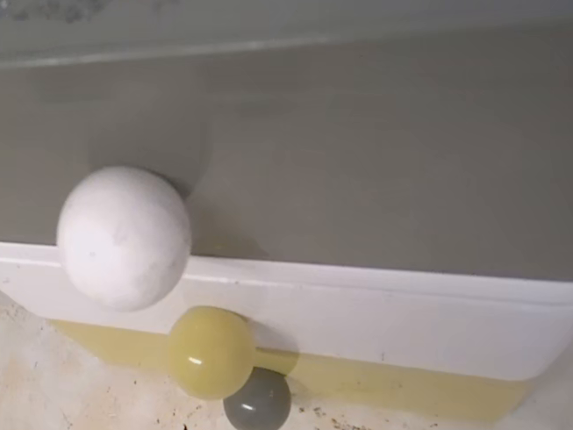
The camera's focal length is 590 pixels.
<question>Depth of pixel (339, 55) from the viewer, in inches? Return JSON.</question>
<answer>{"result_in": 3.6}</answer>
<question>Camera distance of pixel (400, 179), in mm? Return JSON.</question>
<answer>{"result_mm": 114}</answer>
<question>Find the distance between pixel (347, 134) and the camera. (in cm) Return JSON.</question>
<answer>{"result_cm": 10.6}</answer>
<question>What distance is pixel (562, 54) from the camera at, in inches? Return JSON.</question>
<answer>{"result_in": 3.5}</answer>
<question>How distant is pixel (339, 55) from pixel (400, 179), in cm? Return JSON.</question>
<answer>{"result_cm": 3.0}</answer>
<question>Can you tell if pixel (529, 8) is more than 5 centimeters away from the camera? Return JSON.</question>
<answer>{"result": true}</answer>
